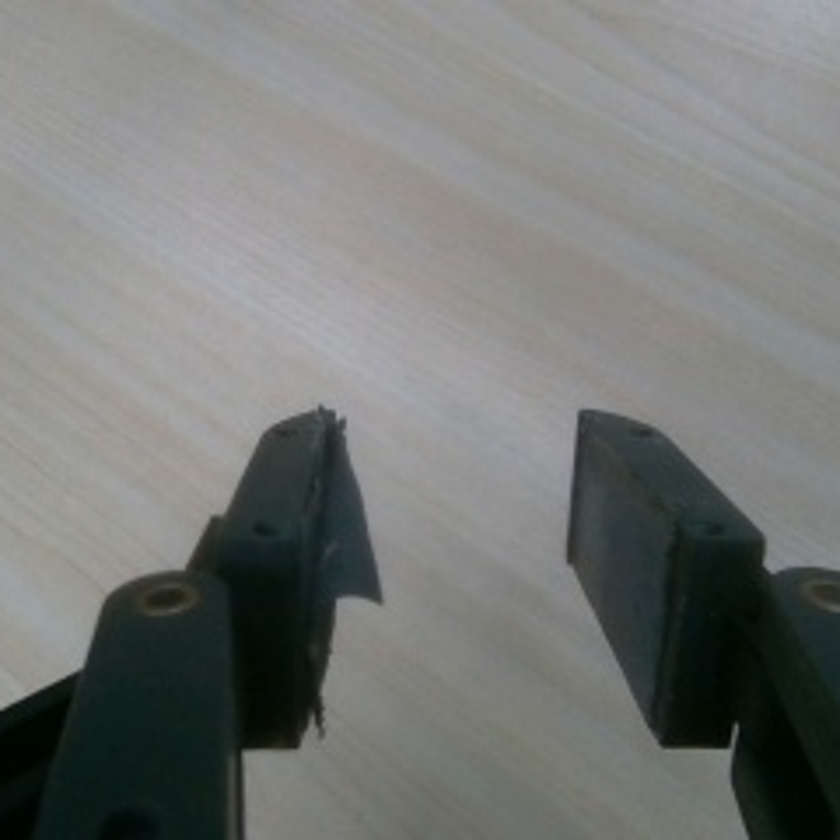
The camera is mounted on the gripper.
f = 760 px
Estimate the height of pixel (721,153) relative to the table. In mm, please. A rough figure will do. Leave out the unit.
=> 0
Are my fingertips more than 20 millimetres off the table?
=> Yes.
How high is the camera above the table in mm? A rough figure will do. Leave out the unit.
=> 156
